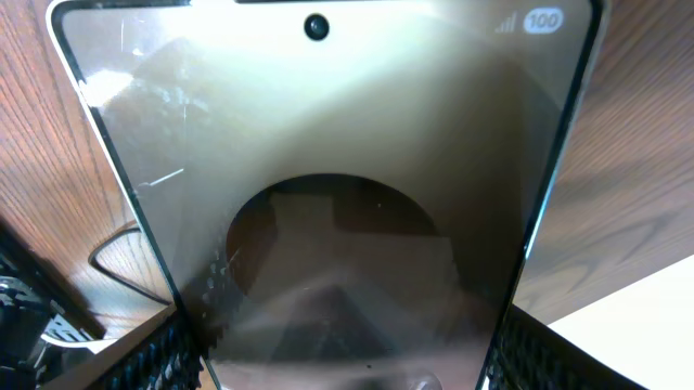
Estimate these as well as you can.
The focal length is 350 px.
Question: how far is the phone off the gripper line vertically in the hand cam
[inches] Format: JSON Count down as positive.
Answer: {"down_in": -2.1}

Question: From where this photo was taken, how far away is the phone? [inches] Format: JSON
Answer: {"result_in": 2.7}

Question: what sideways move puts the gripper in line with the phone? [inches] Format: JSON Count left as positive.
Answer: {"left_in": 0.1}

